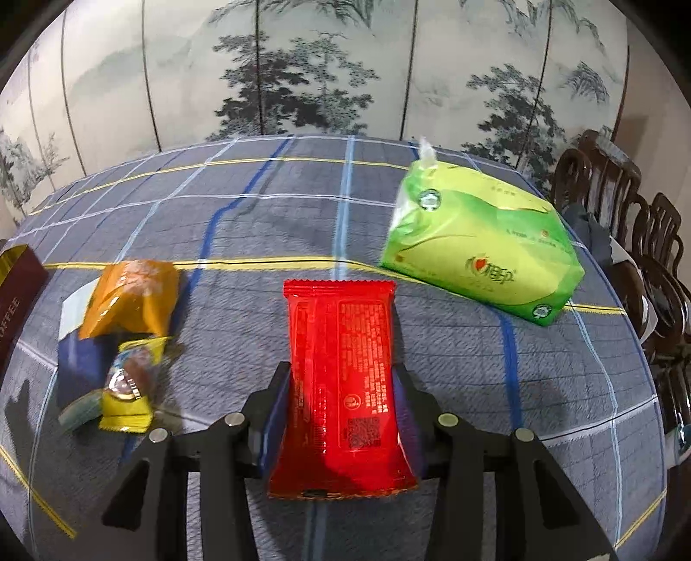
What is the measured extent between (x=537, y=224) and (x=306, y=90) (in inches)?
33.64

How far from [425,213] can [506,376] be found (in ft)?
0.349

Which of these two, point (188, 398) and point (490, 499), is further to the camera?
point (188, 398)

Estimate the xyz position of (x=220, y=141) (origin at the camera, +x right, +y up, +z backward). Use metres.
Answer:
(-0.224, 0.295, -0.397)

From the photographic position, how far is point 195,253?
0.183 m

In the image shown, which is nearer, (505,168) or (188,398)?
(188,398)

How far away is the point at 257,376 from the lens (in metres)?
0.124

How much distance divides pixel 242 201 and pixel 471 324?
0.226m

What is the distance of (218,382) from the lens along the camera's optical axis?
120 mm

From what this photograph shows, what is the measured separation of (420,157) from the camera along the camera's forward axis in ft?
0.510

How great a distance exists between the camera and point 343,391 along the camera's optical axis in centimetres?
10.4

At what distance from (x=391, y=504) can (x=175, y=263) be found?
0.689ft

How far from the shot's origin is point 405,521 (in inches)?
3.22

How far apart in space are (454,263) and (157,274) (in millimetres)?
182

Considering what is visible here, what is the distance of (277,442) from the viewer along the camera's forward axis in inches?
3.01

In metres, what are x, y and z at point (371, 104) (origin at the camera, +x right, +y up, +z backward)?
(0.104, 0.655, -0.717)

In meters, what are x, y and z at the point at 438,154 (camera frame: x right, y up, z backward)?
(0.161, 0.238, -0.370)

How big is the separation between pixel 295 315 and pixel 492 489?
5.22 inches

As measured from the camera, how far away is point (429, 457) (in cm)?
6.2

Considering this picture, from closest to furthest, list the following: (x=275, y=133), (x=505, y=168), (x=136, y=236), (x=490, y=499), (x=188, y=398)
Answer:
1. (x=490, y=499)
2. (x=188, y=398)
3. (x=136, y=236)
4. (x=505, y=168)
5. (x=275, y=133)

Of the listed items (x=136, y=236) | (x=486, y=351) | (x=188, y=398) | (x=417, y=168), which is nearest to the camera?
(x=188, y=398)

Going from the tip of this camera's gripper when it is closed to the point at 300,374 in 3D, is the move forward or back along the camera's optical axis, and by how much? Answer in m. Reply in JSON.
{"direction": "back", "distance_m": 0.021}

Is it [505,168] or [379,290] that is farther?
[505,168]

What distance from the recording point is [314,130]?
78.1 cm

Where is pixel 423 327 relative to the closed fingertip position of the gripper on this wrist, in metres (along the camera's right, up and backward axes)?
(0.046, 0.020, -0.016)

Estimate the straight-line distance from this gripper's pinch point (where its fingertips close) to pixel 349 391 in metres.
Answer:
0.025

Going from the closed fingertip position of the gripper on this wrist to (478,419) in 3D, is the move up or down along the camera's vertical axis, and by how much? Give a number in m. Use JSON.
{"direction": "down", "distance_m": 0.025}
